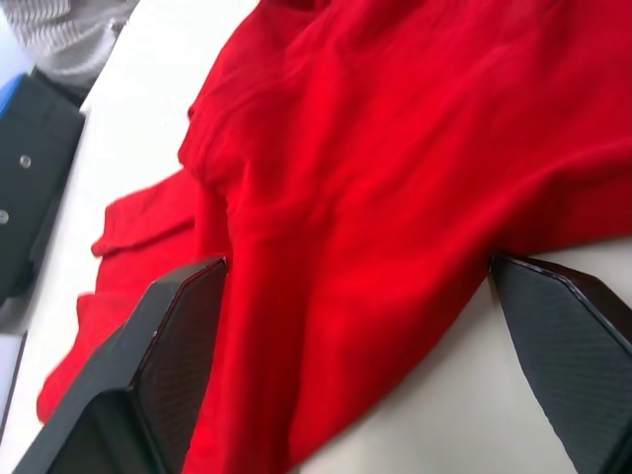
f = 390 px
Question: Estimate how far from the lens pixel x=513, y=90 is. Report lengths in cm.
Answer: Looks like 9.4 cm.

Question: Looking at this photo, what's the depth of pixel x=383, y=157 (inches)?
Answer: Depth: 4.5 in.

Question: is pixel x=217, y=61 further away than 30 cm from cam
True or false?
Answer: false

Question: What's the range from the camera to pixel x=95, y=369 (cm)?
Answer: Pixel x=95, y=369 sits about 5.8 cm away.

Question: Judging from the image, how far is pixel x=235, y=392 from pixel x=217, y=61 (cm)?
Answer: My estimate is 14.8 cm.

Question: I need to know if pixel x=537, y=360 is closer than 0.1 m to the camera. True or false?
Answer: true

